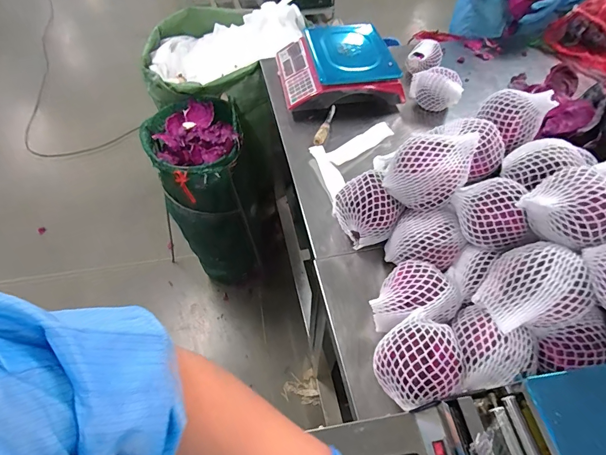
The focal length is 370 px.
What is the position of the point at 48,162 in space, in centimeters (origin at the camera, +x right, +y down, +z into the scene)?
(-146.9, -37.5, 210.6)

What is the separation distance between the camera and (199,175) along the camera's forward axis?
3.354ft

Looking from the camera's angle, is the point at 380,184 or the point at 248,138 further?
the point at 248,138

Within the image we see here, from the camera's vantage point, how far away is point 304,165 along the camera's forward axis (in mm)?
881

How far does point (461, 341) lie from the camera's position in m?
0.543

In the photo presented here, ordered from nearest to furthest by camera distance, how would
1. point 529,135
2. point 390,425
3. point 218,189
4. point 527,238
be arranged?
1. point 390,425
2. point 527,238
3. point 529,135
4. point 218,189

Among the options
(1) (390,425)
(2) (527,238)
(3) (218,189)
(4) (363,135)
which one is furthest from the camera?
(3) (218,189)

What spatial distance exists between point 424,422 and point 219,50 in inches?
51.98

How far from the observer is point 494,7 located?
1.350 metres

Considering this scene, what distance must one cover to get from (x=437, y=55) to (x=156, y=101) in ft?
2.961

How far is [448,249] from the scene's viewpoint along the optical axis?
63.2 cm

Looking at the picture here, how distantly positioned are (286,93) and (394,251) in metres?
0.574

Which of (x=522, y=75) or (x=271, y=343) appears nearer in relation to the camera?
(x=522, y=75)

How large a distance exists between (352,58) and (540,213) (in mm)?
708

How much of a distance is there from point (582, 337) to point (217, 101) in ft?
3.775

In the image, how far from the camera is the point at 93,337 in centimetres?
24.4

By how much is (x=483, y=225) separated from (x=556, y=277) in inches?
5.28

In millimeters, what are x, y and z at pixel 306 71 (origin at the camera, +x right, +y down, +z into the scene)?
(9, -432, 1013)

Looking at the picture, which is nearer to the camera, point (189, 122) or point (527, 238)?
point (527, 238)

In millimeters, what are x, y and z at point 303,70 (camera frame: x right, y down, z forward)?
(1, -441, 1026)

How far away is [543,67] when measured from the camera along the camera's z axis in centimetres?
116.9

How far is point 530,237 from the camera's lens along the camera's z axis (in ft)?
1.932

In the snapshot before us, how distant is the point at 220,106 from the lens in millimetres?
1240
